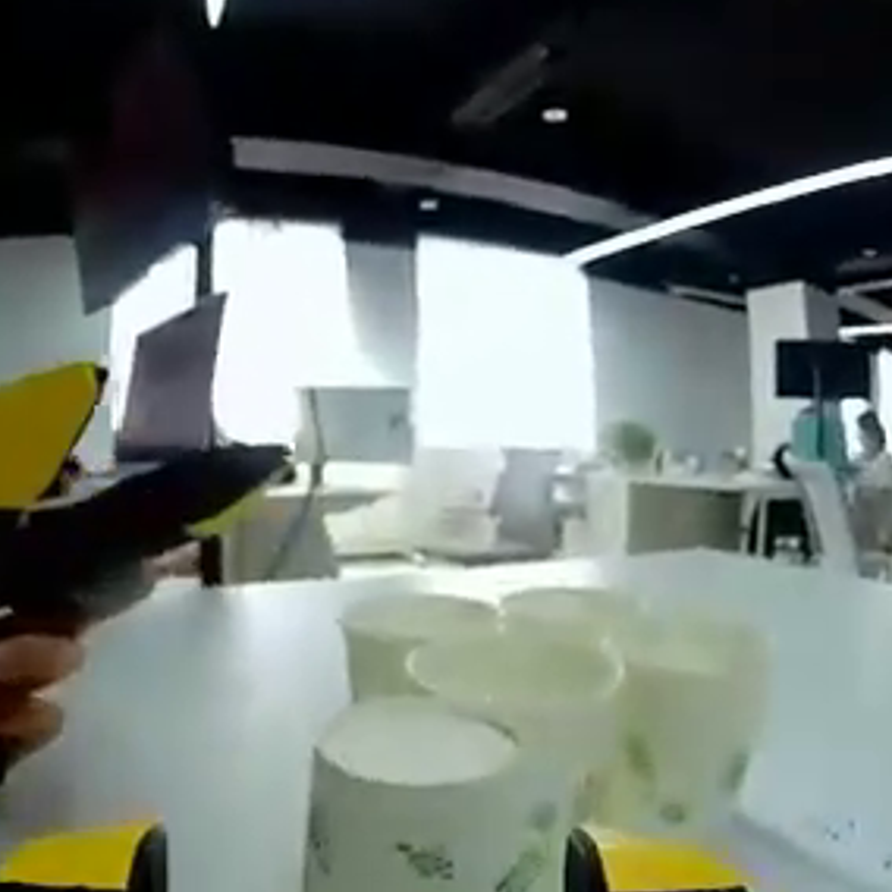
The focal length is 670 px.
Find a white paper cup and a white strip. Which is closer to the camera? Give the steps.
White paper cup: at (387, 626), depth ≈ 26.5 cm
White strip: at (855, 171), depth ≈ 254.4 cm
Comparison: 26.5 < 254.4
Closer: white paper cup
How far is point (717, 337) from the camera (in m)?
5.83
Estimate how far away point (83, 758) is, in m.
0.32
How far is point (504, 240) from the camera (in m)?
5.14
